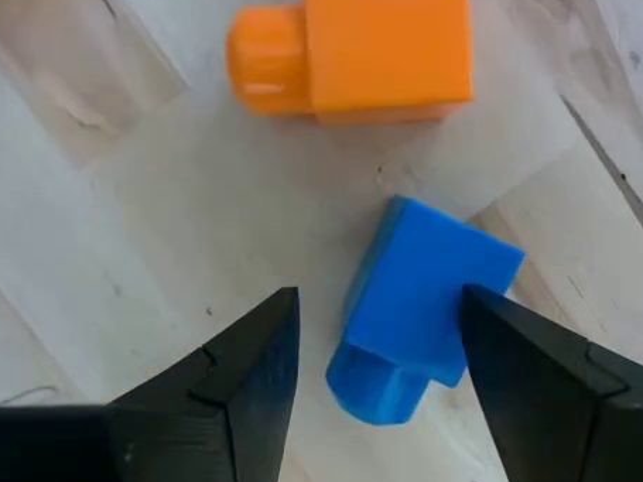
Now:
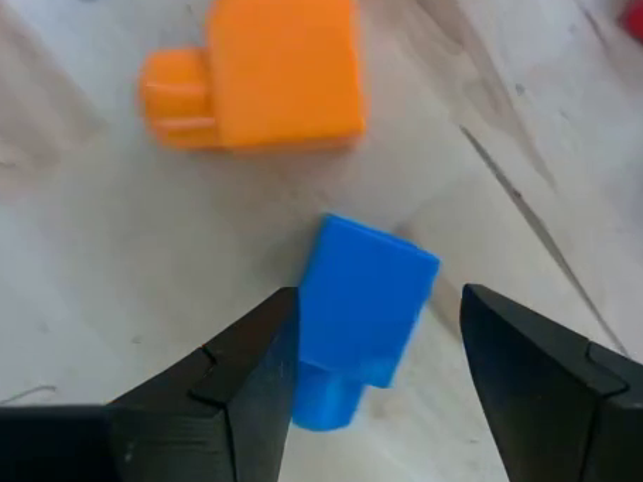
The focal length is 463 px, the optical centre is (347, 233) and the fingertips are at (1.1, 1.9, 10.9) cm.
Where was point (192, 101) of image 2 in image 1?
[282, 62]
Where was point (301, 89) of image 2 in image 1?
[402, 49]
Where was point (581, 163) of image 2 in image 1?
out of view
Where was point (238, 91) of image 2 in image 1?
[332, 50]
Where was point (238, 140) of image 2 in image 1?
[327, 105]
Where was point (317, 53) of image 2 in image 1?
[421, 6]
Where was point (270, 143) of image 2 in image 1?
[363, 110]
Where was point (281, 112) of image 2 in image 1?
[379, 75]
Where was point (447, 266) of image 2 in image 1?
[537, 255]
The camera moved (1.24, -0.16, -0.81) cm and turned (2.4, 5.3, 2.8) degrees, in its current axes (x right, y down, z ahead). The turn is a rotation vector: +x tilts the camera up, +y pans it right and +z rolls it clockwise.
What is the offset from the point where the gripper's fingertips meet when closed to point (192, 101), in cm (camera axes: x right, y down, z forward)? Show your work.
In image 1: (282, 62)
Lens distortion: small
With the camera's turn undone = (282, 62) rotated by (-2.4, -5.3, -2.8) degrees = (231, 85)
Disparity in x = 231 - 192 = 39 px
Pixels from centre = 231 - 347 = -116 px
Depth = (focal length × move right - pixels from centre × move ahead) / disparity = (463 × 1.24 - (-116) × (-0.81)) / 39 = (574.12 - 93.96) / 39 = 480.16 / 39 = 12.3 cm
Right of the camera = (x - centre x) × depth / focal length = (192 - 347) × 12.3 / 463 = -4.1 cm
Down from the camera = (y - centre y) × depth / focal length = (101 - 233) × 12.3 / 463 = -3.5 cm
Offset = (right, down, depth) - fingertips = (-4.1, -3.5, 12.3) - (1.1, 1.9, 10.9) = (-5.2, -5.4, 1.4) cm
Is that point where the fingertips would close? no
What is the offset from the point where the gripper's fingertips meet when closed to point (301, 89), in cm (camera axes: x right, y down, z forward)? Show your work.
In image 1: (402, 49)
Lens distortion: small
With the camera's turn undone = (402, 49) rotated by (-2.4, -5.3, -2.8) degrees = (350, 71)
Disparity in x = 350 - 301 = 49 px
Pixels from centre = 350 - 347 = 3 px
Depth = (focal length × move right - pixels from centre × move ahead) / disparity = (463 × 1.24 - 3 × (-0.81)) / 49 = (574.12 - (-2.43)) / 49 = 576.55 / 49 = 11.8 cm
Right of the camera = (x - centre x) × depth / focal length = (301 - 347) × 11.8 / 463 = -1.2 cm
Down from the camera = (y - centre y) × depth / focal length = (89 - 233) × 11.8 / 463 = -3.7 cm
Offset = (right, down, depth) - fingertips = (-1.2, -3.7, 11.8) - (1.1, 1.9, 10.9) = (-2.3, -5.6, 0.9) cm
Is that point where the fingertips would close? no
